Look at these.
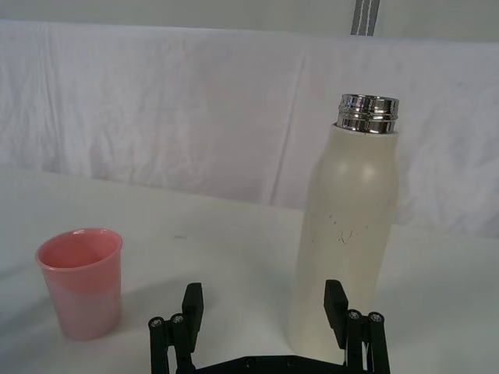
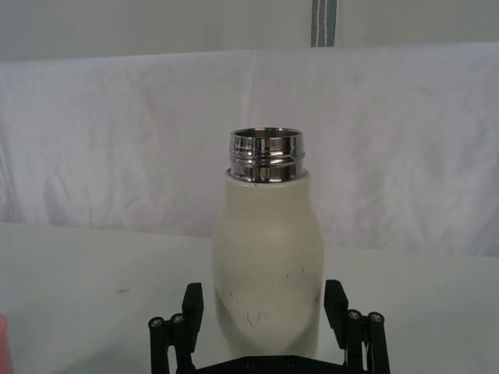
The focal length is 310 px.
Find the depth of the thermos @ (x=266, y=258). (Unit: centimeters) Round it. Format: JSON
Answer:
{"answer_cm": 15}
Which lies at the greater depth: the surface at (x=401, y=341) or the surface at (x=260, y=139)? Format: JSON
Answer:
{"answer": "surface at (x=401, y=341)"}
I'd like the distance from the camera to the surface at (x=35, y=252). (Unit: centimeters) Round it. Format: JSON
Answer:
{"answer_cm": 50}
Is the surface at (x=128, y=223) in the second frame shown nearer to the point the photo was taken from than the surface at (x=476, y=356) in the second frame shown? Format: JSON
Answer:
{"answer": false}
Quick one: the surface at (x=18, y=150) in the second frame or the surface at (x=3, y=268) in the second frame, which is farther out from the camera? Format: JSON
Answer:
{"answer": "surface at (x=18, y=150) in the second frame"}
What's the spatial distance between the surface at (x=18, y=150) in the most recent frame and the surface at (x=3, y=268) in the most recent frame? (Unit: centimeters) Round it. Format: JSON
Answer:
{"answer_cm": 29}
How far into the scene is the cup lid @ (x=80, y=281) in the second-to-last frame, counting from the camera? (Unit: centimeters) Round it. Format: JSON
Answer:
{"answer_cm": 25}
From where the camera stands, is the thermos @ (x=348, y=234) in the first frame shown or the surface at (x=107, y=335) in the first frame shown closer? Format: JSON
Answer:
{"answer": "thermos @ (x=348, y=234) in the first frame shown"}
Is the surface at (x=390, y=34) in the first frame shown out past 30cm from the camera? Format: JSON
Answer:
{"answer": true}
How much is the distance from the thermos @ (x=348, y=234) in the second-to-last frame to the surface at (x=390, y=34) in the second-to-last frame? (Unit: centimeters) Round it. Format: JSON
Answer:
{"answer_cm": 67}
